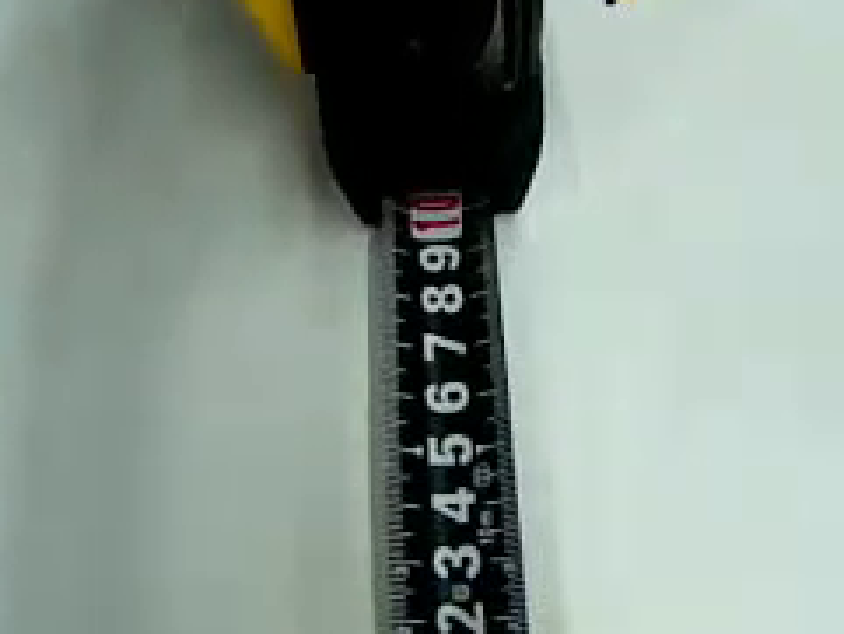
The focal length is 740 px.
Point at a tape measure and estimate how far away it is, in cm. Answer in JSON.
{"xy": [457, 632], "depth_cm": 11.6}
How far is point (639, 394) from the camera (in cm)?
14.4
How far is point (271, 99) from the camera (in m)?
0.177
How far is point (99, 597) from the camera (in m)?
0.129
